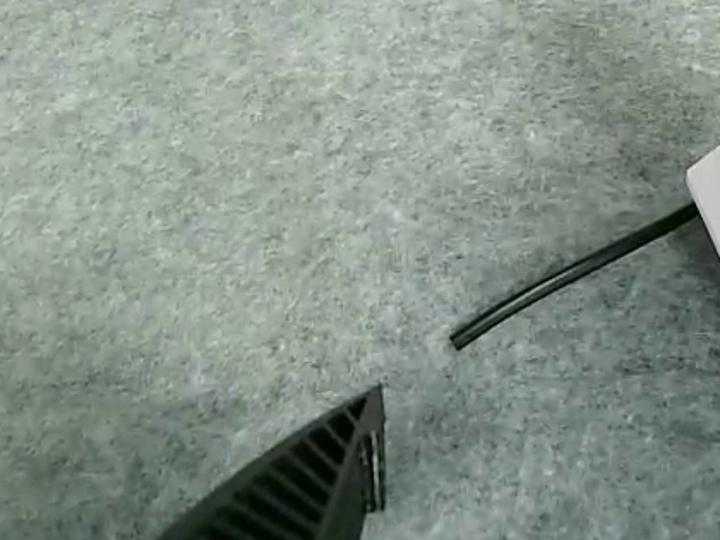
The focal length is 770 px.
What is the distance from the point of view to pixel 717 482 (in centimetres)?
18.7

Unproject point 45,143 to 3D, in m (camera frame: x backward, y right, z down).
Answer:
(-0.300, -0.115, -0.046)

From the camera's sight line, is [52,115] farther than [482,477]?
Yes

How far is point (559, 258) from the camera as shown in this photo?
230 millimetres

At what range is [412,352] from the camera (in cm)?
22.5

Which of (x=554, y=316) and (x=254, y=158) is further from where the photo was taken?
(x=254, y=158)

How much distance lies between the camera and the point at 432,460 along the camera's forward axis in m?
0.21

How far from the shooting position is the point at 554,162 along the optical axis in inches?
9.80

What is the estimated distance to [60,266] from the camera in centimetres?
26.8

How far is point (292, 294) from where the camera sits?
244mm

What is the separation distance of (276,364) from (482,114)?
0.11m

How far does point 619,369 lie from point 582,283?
0.03 meters

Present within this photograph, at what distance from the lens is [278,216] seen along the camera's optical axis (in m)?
0.26

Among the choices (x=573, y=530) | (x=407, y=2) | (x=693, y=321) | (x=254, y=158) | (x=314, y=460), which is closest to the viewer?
(x=314, y=460)

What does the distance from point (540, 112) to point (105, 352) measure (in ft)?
0.53

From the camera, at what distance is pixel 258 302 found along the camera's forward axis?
0.24 m

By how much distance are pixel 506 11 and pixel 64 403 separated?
0.20m

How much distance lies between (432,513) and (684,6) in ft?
0.66

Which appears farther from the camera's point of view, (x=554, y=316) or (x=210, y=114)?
(x=210, y=114)

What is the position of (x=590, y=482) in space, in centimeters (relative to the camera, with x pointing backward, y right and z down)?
(-19.4, 5.9, 5.5)

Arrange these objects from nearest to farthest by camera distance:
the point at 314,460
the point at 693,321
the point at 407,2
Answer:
the point at 314,460 < the point at 693,321 < the point at 407,2

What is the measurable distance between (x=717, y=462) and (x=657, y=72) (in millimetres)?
136

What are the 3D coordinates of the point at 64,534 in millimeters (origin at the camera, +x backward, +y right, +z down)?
(-218, -81, 72)
